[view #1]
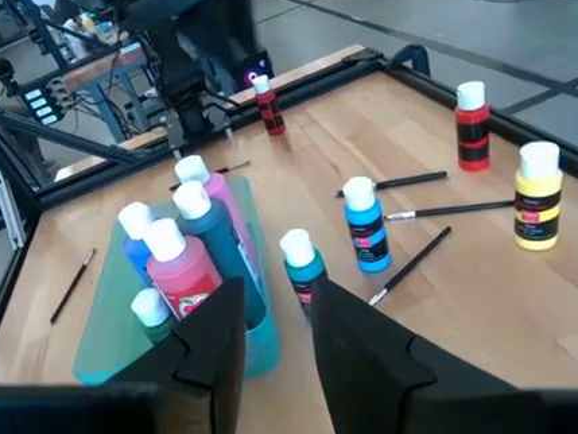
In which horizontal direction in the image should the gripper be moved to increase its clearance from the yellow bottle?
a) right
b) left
b)
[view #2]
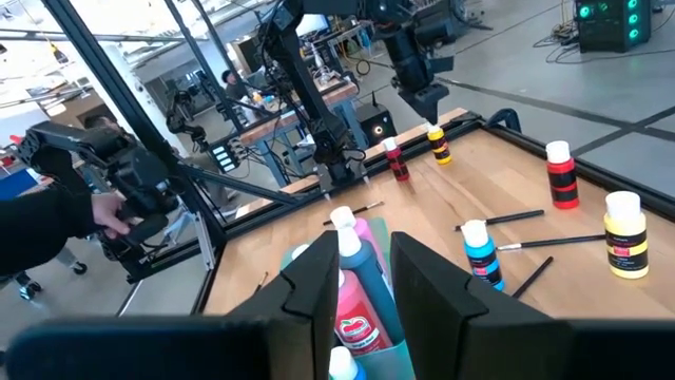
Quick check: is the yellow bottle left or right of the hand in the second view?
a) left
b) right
b)
